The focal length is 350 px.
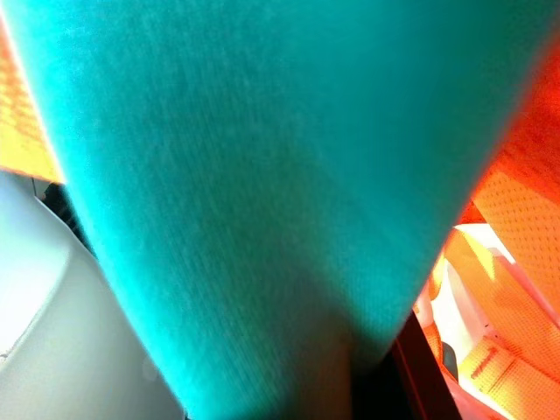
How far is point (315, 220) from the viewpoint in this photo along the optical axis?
0.055 metres

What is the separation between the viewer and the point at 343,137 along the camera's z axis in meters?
0.055

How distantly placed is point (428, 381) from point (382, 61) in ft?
0.184

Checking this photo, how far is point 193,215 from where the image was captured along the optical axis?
0.050 m

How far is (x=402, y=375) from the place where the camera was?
0.062 metres

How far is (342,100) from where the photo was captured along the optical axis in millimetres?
54

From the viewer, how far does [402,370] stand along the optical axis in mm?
62

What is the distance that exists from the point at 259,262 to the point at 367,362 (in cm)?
2.9

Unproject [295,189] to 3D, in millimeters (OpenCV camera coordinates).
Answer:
(3, -3, 54)

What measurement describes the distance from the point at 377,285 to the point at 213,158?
0.036 metres

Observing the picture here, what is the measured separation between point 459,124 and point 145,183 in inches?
2.13

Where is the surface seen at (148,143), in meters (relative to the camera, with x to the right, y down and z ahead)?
(-0.018, -0.009, 0.048)

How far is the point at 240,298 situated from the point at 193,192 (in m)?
0.018

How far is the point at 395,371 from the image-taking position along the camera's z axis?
6.2cm

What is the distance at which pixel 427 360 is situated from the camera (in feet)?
0.214

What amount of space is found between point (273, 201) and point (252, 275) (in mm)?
12

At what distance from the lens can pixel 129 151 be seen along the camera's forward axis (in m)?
0.048

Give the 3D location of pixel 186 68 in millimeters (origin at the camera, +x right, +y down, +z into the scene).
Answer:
(-13, -20, 49)
